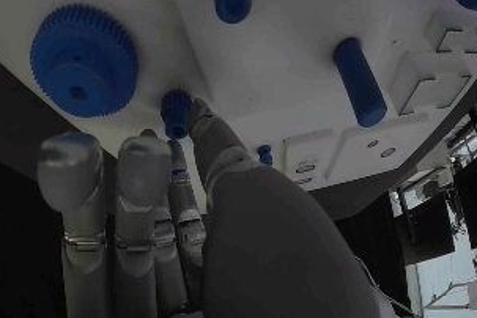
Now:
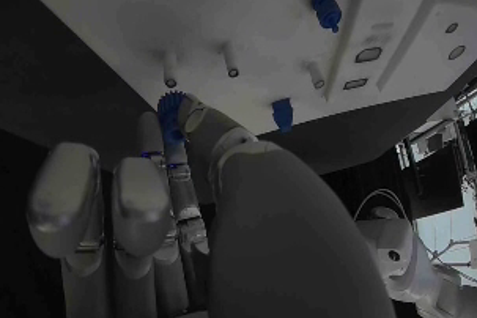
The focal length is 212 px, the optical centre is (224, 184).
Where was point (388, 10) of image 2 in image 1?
[310, 148]
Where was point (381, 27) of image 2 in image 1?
[309, 155]
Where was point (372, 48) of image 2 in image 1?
[306, 165]
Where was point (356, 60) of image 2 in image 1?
[297, 171]
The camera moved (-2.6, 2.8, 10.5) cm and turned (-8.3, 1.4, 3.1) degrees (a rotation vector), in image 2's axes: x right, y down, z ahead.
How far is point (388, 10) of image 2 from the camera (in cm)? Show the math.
Same point in image 1: (310, 148)
Lens distortion: too large to triangulate
Estimated depth ≈ 9.5 cm
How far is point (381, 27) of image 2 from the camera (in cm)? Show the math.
Same point in image 1: (309, 155)
Lens distortion: too large to triangulate
Estimated depth ≈ 10.9 cm
